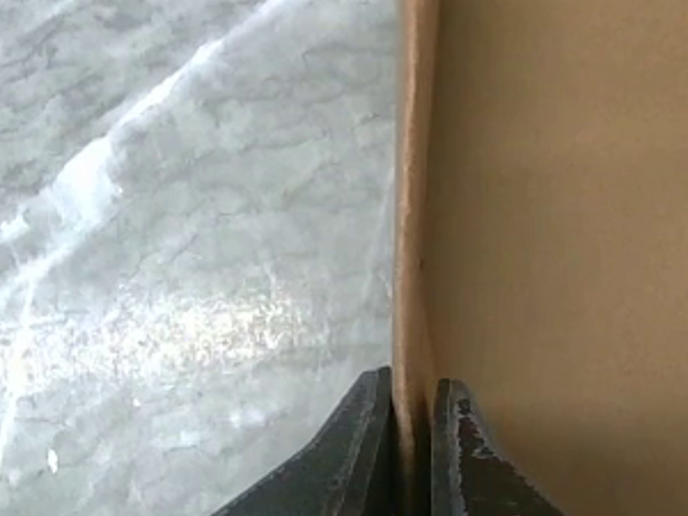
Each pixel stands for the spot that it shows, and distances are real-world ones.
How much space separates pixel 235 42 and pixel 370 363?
3.04 inches

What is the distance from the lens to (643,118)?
19.7 cm

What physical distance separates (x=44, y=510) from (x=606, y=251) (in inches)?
5.08

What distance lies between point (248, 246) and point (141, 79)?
4.4cm

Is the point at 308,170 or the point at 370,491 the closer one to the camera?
the point at 370,491

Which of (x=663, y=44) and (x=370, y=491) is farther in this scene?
(x=663, y=44)

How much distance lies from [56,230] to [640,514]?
13.7 centimetres

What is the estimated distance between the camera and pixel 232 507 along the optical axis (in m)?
0.091

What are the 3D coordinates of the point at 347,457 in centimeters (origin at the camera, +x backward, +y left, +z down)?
(-10.6, -0.1, 2.4)

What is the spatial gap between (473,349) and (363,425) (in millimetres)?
75

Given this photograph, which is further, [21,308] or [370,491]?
[21,308]

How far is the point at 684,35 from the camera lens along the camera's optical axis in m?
0.200

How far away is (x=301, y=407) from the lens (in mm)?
190

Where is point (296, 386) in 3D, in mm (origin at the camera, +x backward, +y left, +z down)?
(-191, 9, 27)

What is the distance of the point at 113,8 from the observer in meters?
0.207

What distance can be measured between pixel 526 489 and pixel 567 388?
96 mm

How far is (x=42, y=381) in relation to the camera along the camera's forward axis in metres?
0.193

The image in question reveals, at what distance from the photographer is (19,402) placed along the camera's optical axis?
192 millimetres

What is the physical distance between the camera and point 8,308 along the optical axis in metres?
0.196

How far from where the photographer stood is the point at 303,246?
0.644 ft

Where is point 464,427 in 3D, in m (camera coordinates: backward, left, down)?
(-0.116, -0.016, 0.022)
